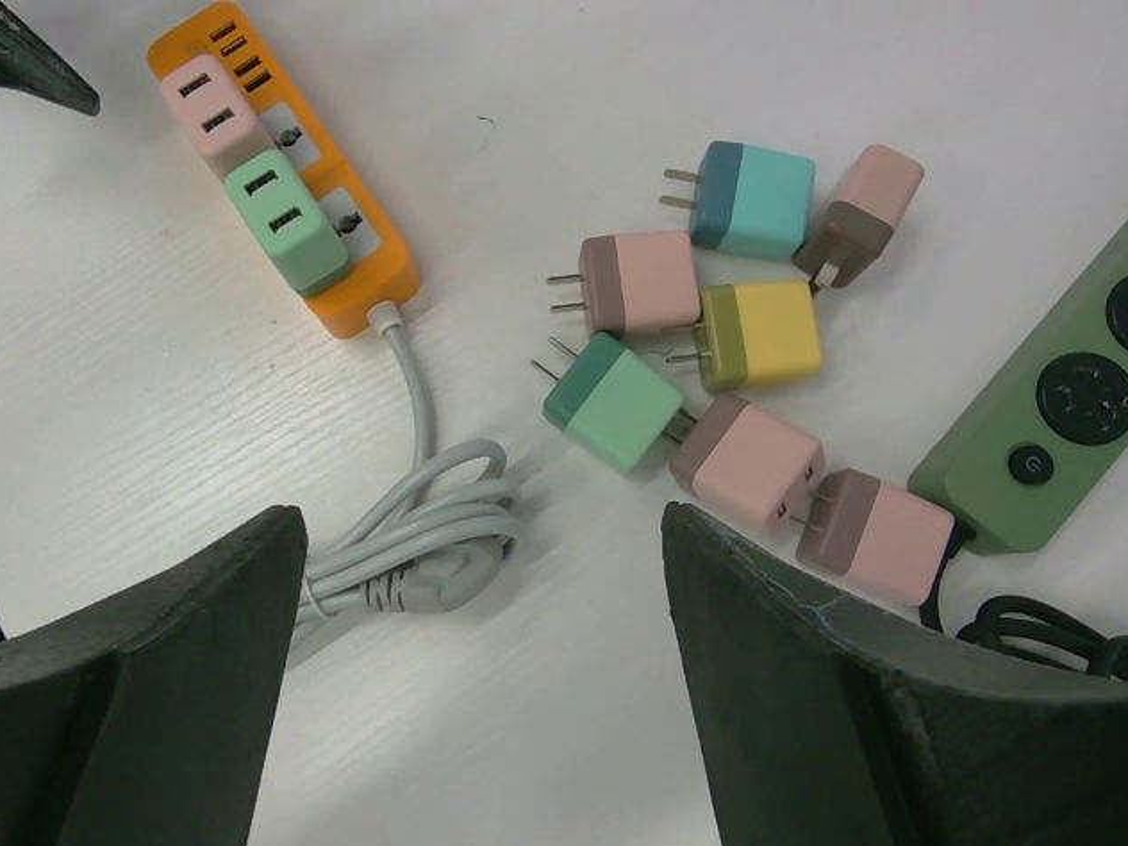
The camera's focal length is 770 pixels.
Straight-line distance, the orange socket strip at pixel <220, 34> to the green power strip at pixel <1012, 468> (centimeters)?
37.9 centimeters

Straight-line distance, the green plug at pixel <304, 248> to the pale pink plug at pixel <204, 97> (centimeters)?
7.1 centimeters

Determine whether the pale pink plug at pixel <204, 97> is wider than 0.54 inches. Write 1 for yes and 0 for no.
1

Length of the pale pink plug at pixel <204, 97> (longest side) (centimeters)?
4.4 centimeters

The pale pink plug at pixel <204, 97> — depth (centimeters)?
28.8 centimeters

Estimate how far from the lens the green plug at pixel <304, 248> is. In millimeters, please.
281 millimeters

